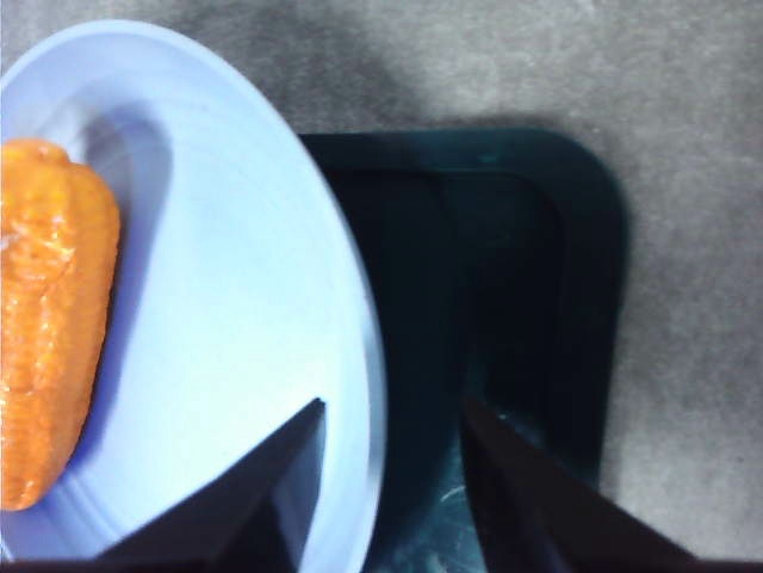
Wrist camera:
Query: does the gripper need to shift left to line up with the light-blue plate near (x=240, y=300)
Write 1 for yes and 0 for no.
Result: 1
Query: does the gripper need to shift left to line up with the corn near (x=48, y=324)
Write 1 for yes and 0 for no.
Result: 1
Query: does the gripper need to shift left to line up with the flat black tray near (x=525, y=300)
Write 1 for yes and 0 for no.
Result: 0
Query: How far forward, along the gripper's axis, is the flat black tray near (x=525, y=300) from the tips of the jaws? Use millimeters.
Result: 11 millimeters
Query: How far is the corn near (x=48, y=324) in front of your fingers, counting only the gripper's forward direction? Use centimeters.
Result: 5 centimeters
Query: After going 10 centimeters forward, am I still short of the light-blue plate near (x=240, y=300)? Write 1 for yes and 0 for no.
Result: 0
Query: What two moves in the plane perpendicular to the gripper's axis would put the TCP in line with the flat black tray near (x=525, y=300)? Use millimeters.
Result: right 30 millimeters / up 24 millimeters
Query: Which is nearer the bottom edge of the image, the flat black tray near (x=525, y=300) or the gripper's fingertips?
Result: the gripper's fingertips
